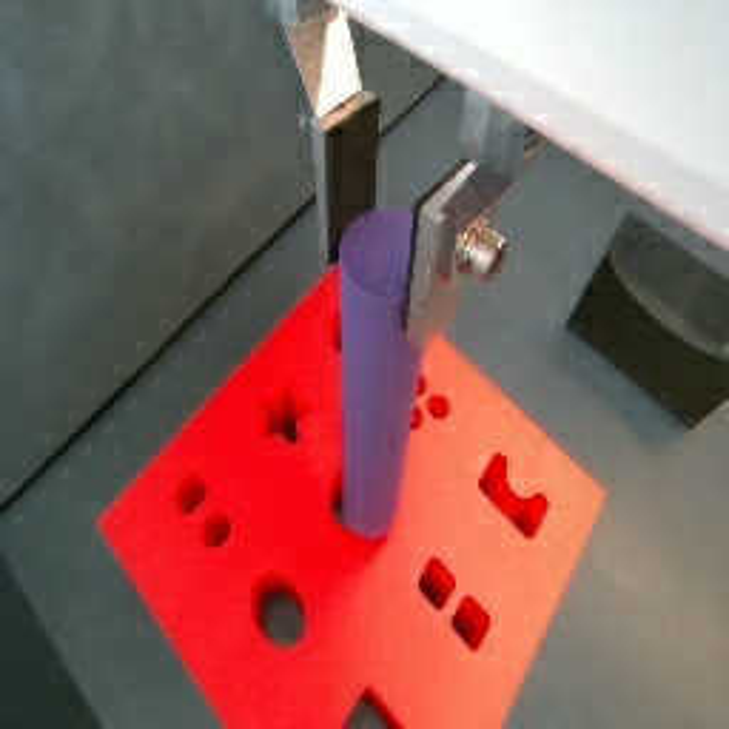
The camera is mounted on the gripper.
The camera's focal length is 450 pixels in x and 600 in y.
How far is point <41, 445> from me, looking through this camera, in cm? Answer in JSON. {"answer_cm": 32.2}
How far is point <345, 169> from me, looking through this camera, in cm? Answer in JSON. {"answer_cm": 15.0}
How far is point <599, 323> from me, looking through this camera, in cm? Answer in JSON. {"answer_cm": 37.8}
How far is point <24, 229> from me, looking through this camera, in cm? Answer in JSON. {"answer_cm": 30.6}
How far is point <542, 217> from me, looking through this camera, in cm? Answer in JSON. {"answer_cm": 45.8}
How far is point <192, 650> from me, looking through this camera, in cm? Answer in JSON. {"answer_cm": 24.3}
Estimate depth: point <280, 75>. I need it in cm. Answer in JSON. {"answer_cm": 40.8}
